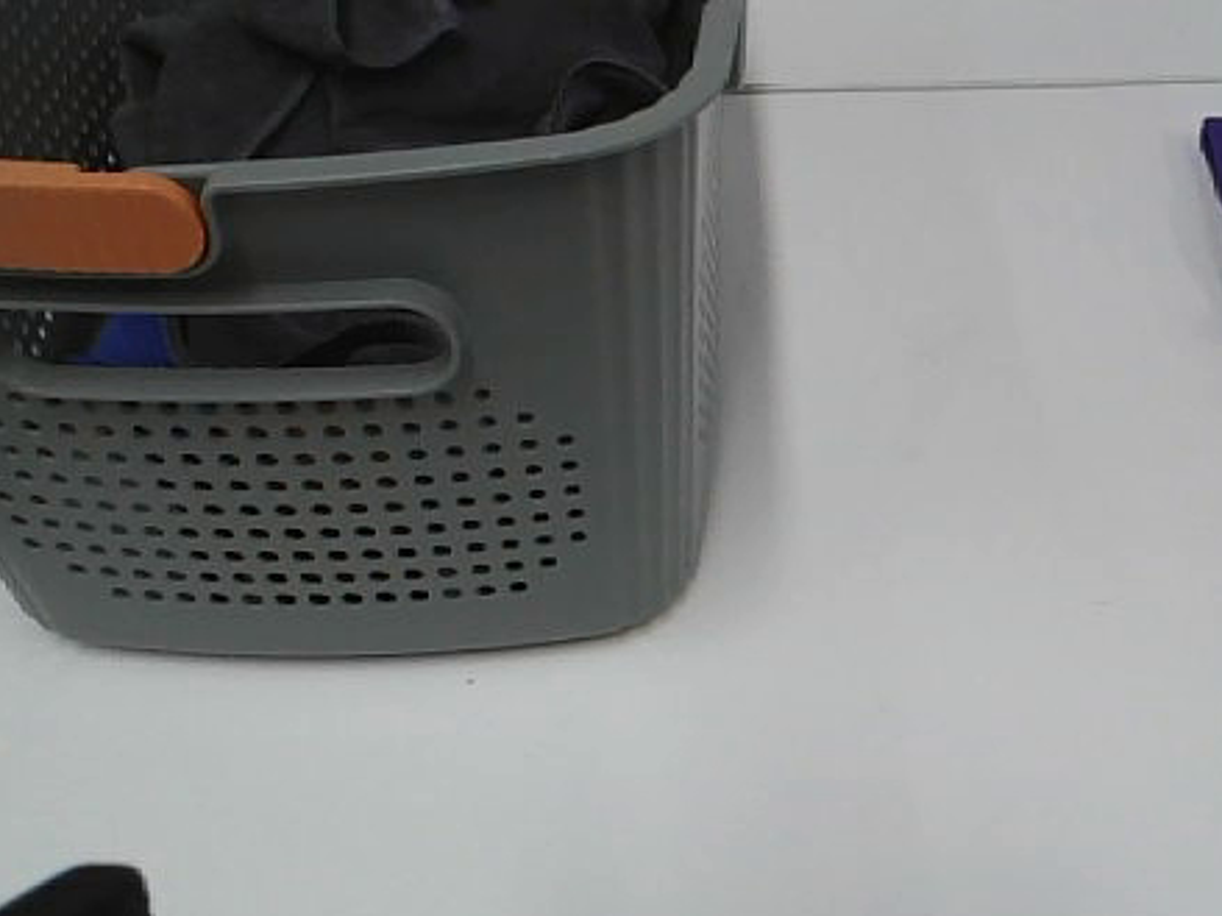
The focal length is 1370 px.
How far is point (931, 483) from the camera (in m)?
0.495
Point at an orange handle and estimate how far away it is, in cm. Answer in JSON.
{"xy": [15, 212], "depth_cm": 30.7}
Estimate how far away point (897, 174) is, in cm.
61.8
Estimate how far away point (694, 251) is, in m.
0.356
